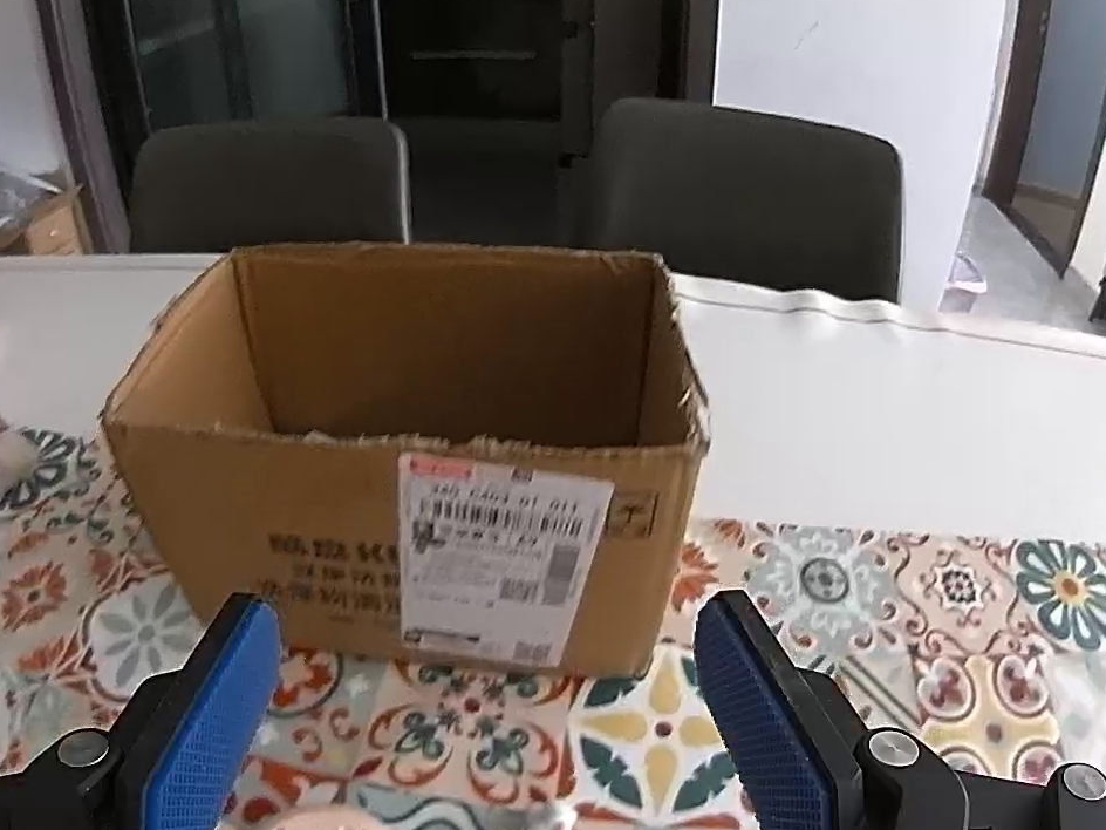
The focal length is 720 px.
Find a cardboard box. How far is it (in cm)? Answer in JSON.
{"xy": [439, 450], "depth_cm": 24.3}
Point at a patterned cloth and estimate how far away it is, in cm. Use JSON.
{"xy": [1064, 652], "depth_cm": 30.8}
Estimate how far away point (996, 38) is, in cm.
103.1
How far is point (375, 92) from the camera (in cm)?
149.6
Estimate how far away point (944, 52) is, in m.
1.09
